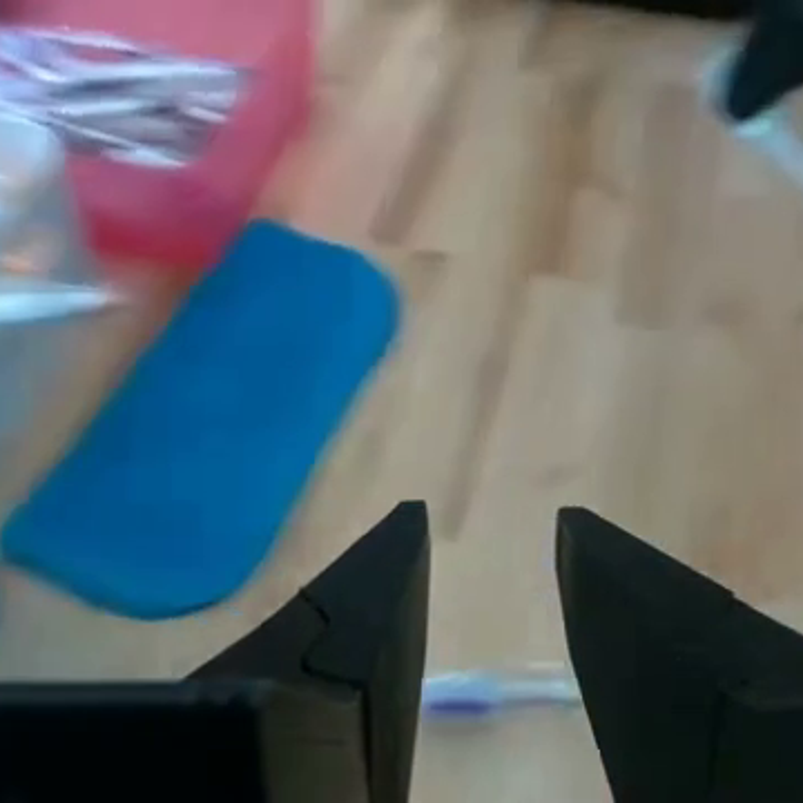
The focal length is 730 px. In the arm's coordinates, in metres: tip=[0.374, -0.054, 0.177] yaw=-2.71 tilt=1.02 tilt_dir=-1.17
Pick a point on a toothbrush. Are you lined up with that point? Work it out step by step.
Toothbrush: pixel (476, 692)
Where the gripper would land, going straight down: (439, 773)
Gap right in the image ≈ 0.013 m
Gap up in the image ≈ 0.026 m
Image right, in the arm's axes = (cos(yaw), sin(yaw)) = (cos(-2.71), sin(-2.71)) = (-0.908, -0.418)
Image up, in the arm's axes = (-sin(yaw), cos(yaw)) = (0.418, -0.908)
Move = gap right × image right + gap up × image up = 0.013 × (-0.908, -0.418) + 0.026 × (0.418, -0.908) = (-0.001, -0.029) m
New position = tip + move = (0.374, -0.054) + (-0.001, -0.029) = (0.373, -0.083) m
Distance to move = √((-0.001)² + (-0.029)²) = 0.029 m
Lined up (within 0.02 m)? 0.029 ≥ 0.02, so no
